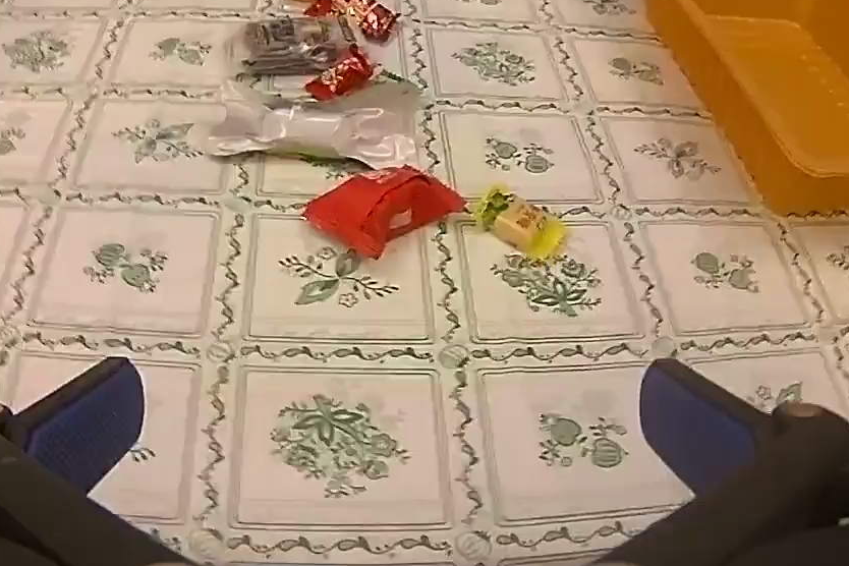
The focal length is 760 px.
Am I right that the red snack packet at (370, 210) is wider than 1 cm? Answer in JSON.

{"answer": true}

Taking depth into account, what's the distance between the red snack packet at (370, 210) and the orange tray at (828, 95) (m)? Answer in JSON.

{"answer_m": 0.390}

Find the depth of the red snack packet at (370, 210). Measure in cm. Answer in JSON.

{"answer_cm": 36.0}

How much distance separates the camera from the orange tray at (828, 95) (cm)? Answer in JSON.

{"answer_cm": 51.9}

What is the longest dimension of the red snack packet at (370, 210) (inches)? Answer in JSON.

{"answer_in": 2.3}

